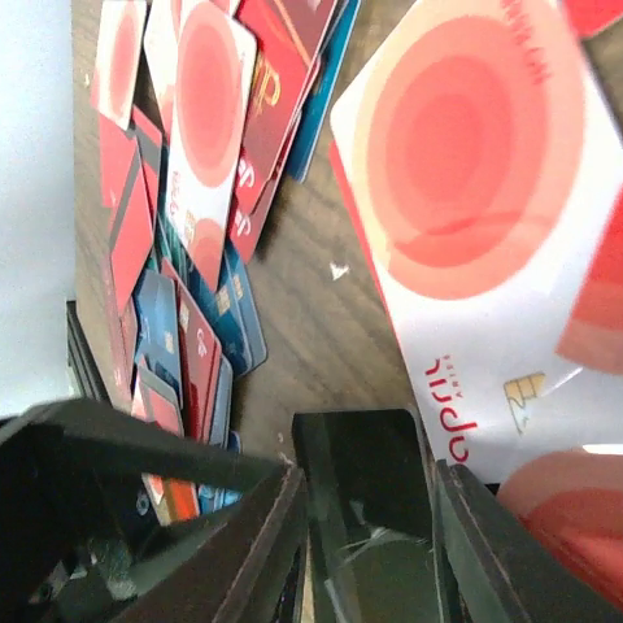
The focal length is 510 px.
(1) Relative to my fingertips, how far to the side is the blue card seen at (236, 266), in millimeters? A rough figure will do.
Solution: 43 mm to the left
(2) Could you tell me the side and height adjustment to line the gripper up with the red VIP card seen at (133, 234), in millimeters? A rough figure will do.
Solution: 113 mm to the left; 3 mm up
(3) Would you say the end effector should go up or down, in its camera view, to point directly at the blue card seen at (236, 266)?
Solution: Up
